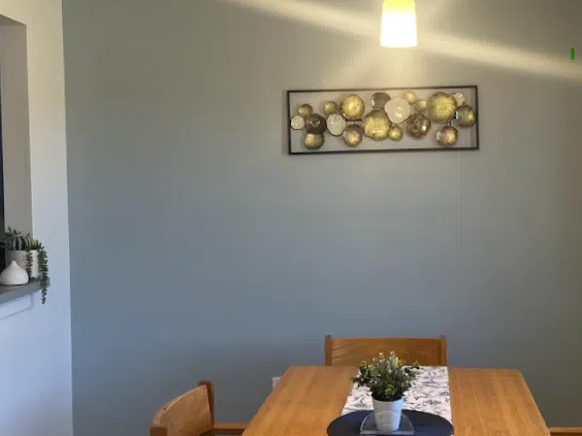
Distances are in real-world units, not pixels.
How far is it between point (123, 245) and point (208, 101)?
0.80 meters

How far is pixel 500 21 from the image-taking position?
3.64 meters

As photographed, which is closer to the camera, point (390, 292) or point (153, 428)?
point (153, 428)

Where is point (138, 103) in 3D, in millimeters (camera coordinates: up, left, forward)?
(545, 715, 3841)

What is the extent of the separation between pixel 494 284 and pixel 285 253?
101cm

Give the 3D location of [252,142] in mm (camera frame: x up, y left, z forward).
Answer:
(358, 179, 3791)

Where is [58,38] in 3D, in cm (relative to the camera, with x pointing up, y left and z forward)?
(84, 107, 380)

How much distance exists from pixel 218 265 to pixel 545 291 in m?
1.57

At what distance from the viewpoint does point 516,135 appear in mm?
3657

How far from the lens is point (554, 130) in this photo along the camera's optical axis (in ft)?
11.9

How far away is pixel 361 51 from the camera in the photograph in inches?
146

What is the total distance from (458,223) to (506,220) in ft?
0.74

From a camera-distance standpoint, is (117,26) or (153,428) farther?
(117,26)

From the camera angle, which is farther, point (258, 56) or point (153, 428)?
point (258, 56)

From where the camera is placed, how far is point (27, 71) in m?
3.47

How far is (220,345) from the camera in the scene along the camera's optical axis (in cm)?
386

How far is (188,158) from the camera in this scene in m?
3.83

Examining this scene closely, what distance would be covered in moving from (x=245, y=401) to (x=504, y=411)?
1772mm

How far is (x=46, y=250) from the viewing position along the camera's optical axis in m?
3.66

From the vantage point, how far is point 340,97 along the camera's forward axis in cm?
372

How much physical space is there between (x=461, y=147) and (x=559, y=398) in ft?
4.23
